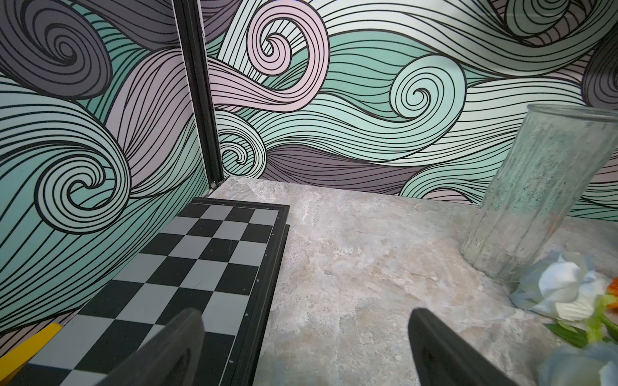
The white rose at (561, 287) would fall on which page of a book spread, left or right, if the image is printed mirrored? left
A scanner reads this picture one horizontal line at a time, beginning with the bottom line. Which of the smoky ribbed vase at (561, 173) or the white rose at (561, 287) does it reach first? the white rose
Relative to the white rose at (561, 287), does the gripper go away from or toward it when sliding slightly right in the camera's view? toward
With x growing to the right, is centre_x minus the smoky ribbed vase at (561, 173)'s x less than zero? yes
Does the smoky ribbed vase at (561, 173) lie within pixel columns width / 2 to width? yes
